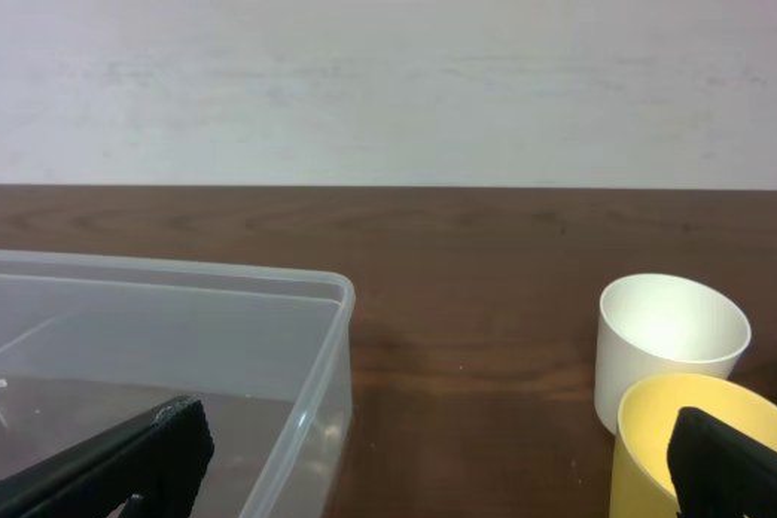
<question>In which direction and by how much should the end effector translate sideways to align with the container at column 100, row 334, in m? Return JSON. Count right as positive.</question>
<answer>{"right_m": -0.216}</answer>
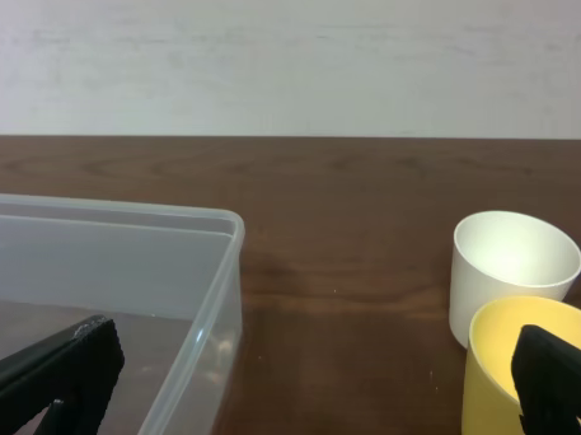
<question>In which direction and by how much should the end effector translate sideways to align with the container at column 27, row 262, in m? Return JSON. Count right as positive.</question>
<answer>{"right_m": -0.216}</answer>
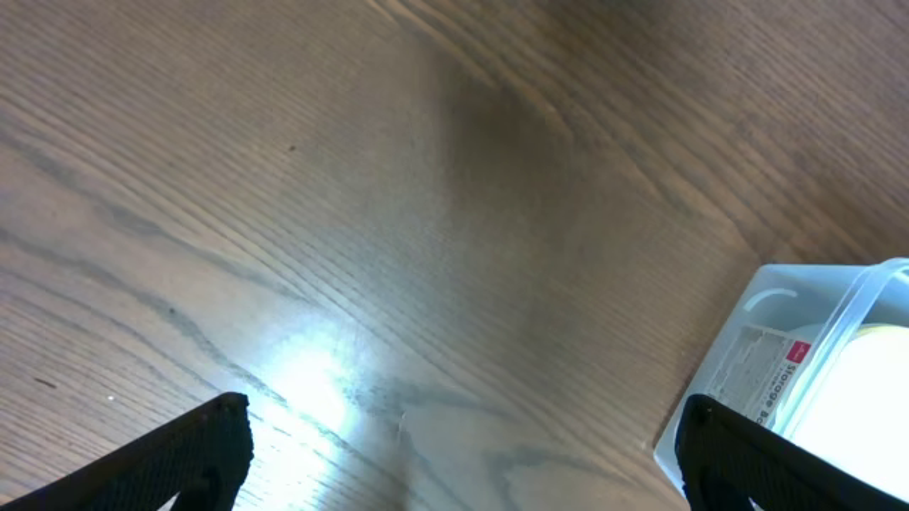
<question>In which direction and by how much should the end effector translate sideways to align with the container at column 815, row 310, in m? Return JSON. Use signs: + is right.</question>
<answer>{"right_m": 0.203}</answer>
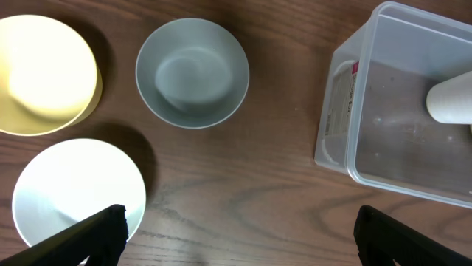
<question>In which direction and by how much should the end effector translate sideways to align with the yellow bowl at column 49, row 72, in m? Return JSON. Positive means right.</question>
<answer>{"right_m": -0.217}</answer>
